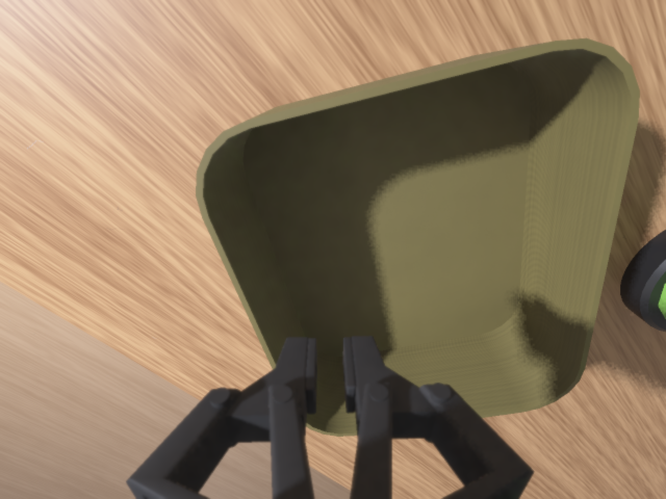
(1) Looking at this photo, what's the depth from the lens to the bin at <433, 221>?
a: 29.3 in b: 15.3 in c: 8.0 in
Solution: c
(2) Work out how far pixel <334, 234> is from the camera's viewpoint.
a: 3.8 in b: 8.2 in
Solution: b
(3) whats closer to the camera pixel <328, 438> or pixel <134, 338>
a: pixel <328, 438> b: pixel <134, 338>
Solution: b
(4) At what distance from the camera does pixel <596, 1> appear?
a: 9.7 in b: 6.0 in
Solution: b
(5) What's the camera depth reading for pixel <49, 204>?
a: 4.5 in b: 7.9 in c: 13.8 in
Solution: b
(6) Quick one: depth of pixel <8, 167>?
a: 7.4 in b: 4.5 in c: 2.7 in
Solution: a
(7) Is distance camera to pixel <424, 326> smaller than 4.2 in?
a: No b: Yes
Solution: a
